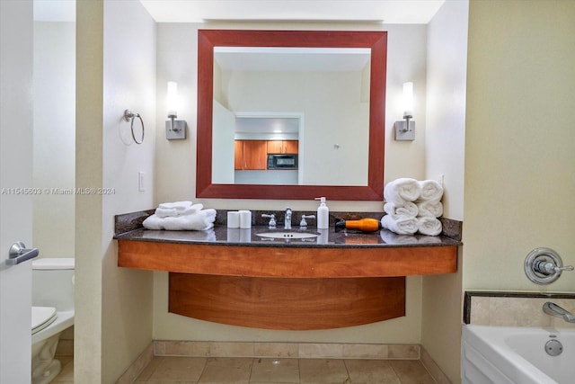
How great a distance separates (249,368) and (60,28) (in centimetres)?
258

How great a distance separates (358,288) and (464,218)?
80 cm

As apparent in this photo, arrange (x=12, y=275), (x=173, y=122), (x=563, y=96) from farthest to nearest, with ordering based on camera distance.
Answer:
(x=173, y=122) → (x=563, y=96) → (x=12, y=275)

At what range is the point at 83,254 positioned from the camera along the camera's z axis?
153 cm

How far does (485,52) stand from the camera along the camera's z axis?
5.18 feet

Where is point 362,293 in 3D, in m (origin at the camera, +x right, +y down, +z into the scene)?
(0.50, 0.67, 2.05)

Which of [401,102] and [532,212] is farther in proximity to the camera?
[401,102]

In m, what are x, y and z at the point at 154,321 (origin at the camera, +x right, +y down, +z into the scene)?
(-0.91, 0.88, 2.11)

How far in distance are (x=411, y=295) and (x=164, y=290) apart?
169 centimetres

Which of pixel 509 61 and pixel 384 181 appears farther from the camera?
pixel 384 181

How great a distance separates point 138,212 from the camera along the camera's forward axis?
6.10 feet

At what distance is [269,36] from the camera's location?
6.85ft

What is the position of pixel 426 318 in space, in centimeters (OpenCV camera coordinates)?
(91, 83, 203)

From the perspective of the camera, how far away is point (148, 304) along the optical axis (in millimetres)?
2057

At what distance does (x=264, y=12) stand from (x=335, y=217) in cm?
141

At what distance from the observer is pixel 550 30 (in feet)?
5.17

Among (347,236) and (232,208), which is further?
(232,208)

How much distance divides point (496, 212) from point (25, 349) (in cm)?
207

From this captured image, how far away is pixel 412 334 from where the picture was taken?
6.90ft

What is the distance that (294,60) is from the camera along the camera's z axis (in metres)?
2.10

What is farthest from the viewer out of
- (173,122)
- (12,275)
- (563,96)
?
(173,122)

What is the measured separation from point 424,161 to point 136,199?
1859 mm

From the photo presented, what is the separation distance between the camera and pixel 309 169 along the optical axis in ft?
6.90
